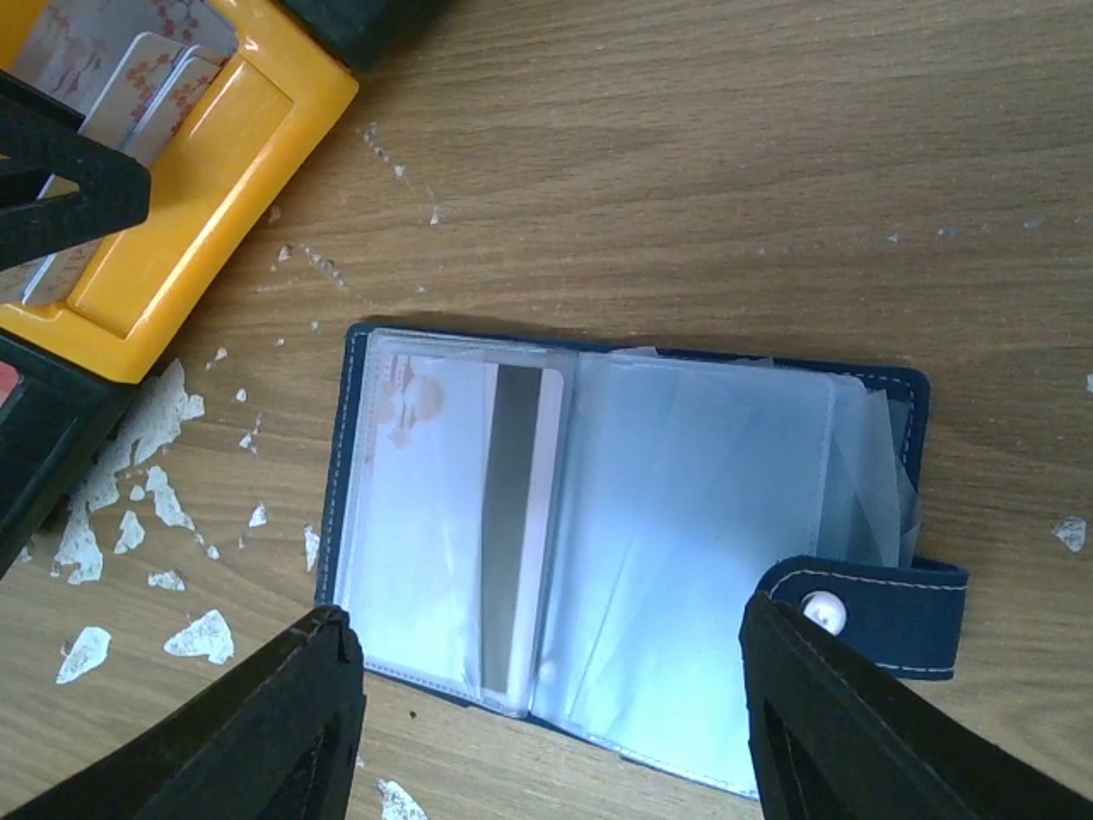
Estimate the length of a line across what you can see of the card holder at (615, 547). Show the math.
True span: about 9.7 cm
Edge pixels: (598, 744), (636, 349)
Span in the image = sqrt((636 - 598)^2 + (744 - 349)^2) = 397 px
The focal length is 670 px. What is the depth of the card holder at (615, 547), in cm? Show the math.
Distance = focal length * true span / span in the image = 670 * 9.7 / 397 = 16.4 cm
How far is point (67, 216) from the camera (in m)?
0.159
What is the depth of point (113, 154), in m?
0.162
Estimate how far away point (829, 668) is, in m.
0.071
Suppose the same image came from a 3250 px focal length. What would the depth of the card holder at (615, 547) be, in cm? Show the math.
Distance = focal length * true span / span in the image = 3250 * 9.7 / 397 = 79.4 cm
